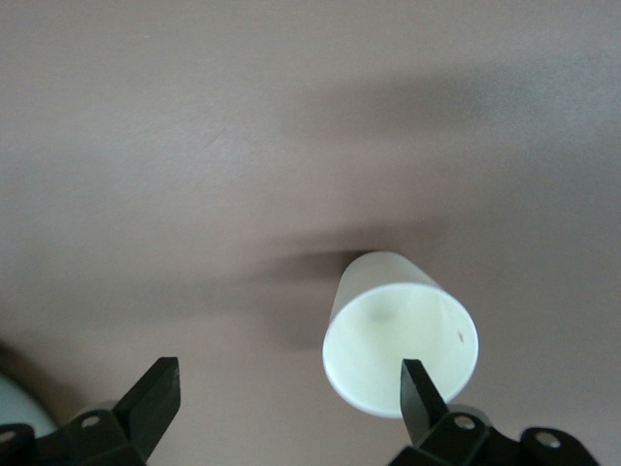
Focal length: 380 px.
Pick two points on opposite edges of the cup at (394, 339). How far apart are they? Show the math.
Actual span: about 7.4 cm
Edge pixels: (345, 399), (439, 286)
Apparent span = sqrt((439 - 345)^2 + (399 - 286)^2) = 147 px
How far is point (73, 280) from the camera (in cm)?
27.3
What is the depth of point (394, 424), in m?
0.296
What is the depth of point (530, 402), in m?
0.286
